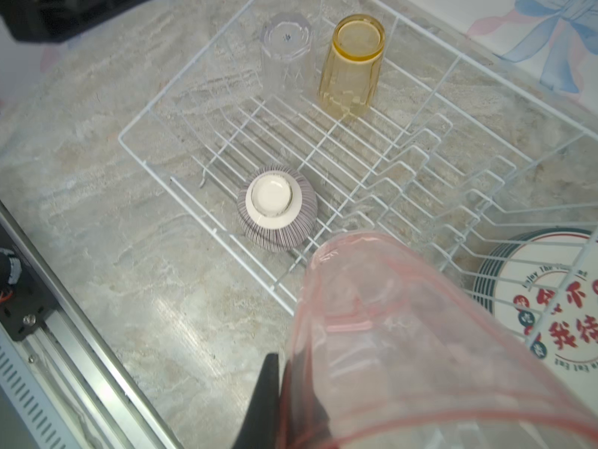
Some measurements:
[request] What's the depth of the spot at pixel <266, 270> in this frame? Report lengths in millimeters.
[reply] Approximately 354 mm
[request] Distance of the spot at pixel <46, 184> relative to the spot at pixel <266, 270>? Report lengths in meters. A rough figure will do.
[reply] Approximately 0.39 m
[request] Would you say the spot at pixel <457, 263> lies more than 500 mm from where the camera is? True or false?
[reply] False
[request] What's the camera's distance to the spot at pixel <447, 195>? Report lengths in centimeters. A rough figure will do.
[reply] Approximately 38 cm
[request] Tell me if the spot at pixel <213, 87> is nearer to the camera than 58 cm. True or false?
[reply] True
